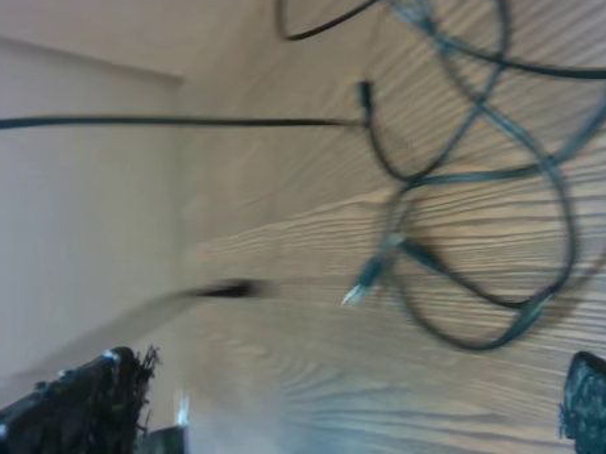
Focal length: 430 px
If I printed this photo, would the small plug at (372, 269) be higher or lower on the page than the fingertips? Higher.
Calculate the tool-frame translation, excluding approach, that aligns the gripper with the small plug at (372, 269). Right: 0.8cm, down: 13.0cm.
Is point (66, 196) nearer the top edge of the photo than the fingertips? Yes.
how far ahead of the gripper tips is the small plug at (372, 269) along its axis 25.4cm.
